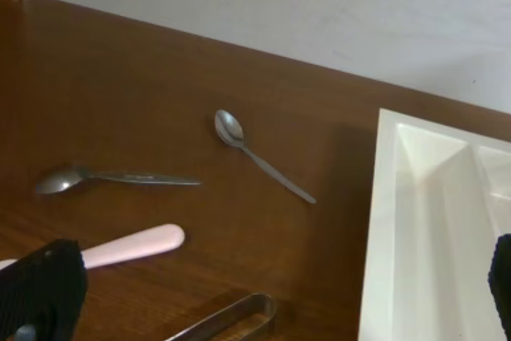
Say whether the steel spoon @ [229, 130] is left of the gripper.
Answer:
yes
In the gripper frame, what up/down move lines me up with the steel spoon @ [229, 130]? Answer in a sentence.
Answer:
The TCP, moving up or down in the gripper's own frame to center on the steel spoon @ [229, 130], needs to go 0.142 m down.
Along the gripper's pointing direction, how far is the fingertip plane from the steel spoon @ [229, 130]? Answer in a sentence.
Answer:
Along the tool axis, the steel spoon @ [229, 130] sits beyond the tool tip by 0.312 m.
